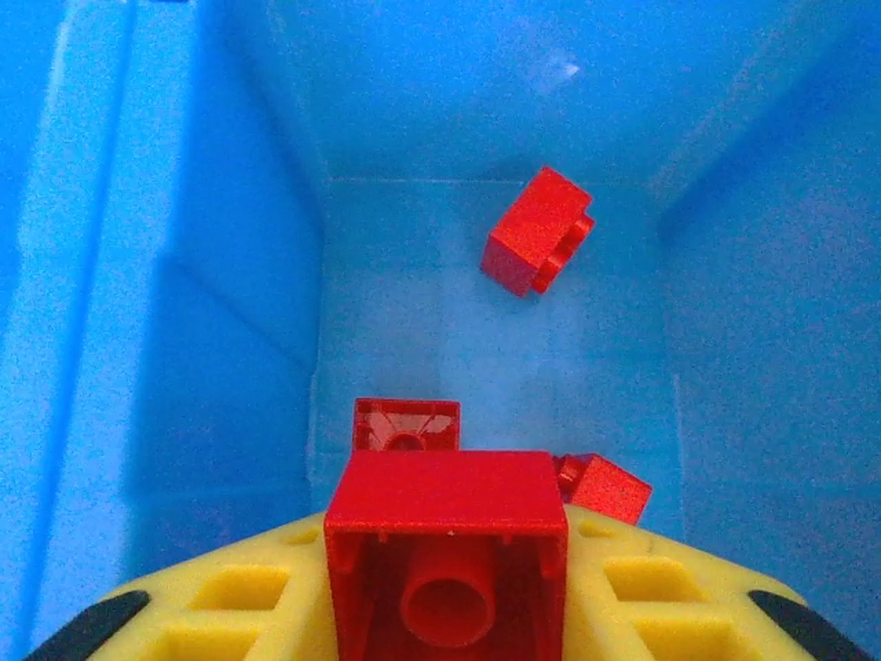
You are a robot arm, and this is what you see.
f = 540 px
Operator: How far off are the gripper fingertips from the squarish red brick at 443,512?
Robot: 2.7 cm
